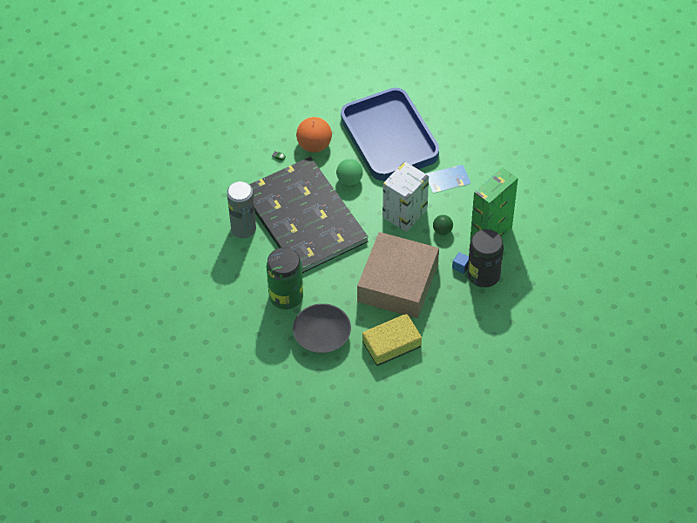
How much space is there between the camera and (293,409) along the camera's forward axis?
3286 mm

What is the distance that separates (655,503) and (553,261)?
575mm

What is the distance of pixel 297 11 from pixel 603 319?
1.061 meters

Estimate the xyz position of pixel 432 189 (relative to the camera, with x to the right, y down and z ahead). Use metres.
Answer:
(0.179, -0.153, 3.590)

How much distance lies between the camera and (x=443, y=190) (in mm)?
3588

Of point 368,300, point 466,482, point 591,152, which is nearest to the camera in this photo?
point 466,482

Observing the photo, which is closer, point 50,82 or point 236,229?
point 236,229

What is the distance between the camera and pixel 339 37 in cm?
384.3

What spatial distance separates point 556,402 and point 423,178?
540mm

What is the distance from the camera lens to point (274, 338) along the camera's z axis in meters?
3.380

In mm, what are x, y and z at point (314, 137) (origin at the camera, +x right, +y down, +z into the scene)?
(-74, -266, 3598)

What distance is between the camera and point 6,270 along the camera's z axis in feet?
11.424

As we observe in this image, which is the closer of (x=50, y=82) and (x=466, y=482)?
(x=466, y=482)

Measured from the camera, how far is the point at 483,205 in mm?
3377

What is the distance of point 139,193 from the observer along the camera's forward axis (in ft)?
11.787

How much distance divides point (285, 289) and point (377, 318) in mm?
201

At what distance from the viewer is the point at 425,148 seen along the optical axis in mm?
3651
